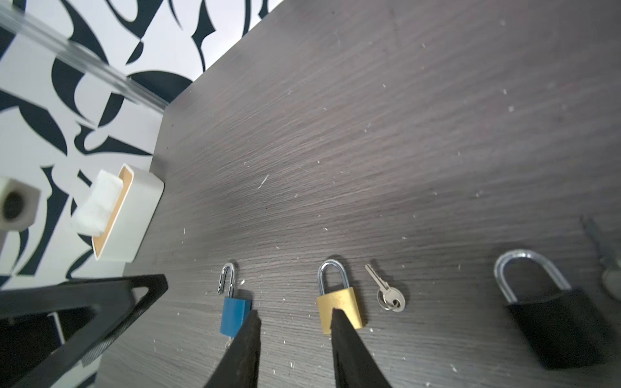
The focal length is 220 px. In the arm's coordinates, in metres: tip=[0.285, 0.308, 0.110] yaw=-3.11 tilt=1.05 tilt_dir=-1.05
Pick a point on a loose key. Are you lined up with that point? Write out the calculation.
Loose key: at (386, 295)
Where the gripper would land if it went straight down: (376, 309)
Error right in the image: about 0.010 m
Error up in the image: about 0.009 m
Image right, in the arm's axes = (cos(yaw), sin(yaw)) = (cos(-3.11), sin(-3.11)) = (-1.000, -0.032)
Image up, in the arm's axes = (-sin(yaw), cos(yaw)) = (0.032, -1.000)
Move = error right * image right + error up * image up = 0.010 * (-1.000, -0.032) + 0.009 * (0.032, -1.000) = (-0.010, -0.009) m
Goal = tip + move = (0.285, 0.308) + (-0.010, -0.009) = (0.275, 0.299) m
Distance to move = sqrt((-0.010)^2 + (-0.009)^2) = 0.013 m
Lined up (within 0.02 m)? 0.013 < 0.02, so yes
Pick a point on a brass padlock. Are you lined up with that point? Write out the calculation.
Brass padlock: at (343, 299)
Where the gripper would land if it went straight down: (376, 309)
Error right in the image: about -0.020 m
Error up in the image: about 0.007 m
Image right, in the arm's axes = (cos(yaw), sin(yaw)) = (cos(-3.11), sin(-3.11)) = (-1.000, -0.032)
Image up, in the arm's axes = (-sin(yaw), cos(yaw)) = (0.032, -1.000)
Move = error right * image right + error up * image up = -0.020 * (-1.000, -0.032) + 0.007 * (0.032, -1.000) = (0.020, -0.006) m
Goal = tip + move = (0.285, 0.308) + (0.020, -0.006) = (0.305, 0.302) m
Distance to move = sqrt(0.020^2 + (-0.006)^2) = 0.021 m
Lined up (within 0.02 m)? 0.021 >= 0.02, so no
